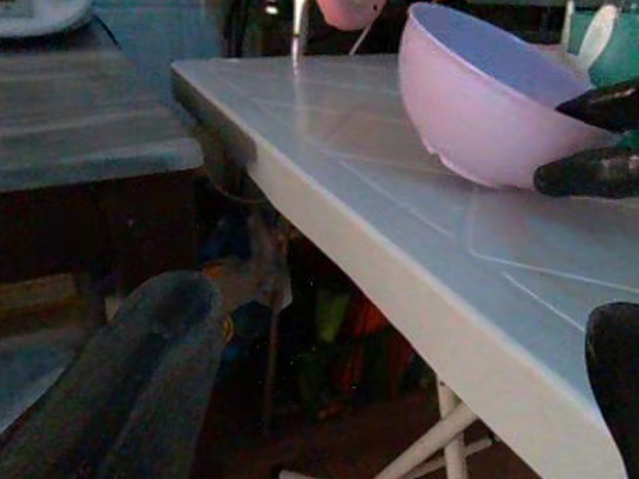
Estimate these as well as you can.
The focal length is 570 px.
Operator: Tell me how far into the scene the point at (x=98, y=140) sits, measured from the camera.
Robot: 15.6in
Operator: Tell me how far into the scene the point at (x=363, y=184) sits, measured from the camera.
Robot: 13.6in
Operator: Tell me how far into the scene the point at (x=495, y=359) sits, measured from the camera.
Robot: 8.2in
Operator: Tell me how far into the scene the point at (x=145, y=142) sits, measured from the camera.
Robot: 15.6in
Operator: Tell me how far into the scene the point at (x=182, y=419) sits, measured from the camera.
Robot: 3.1in
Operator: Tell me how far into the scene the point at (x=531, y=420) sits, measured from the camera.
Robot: 7.6in
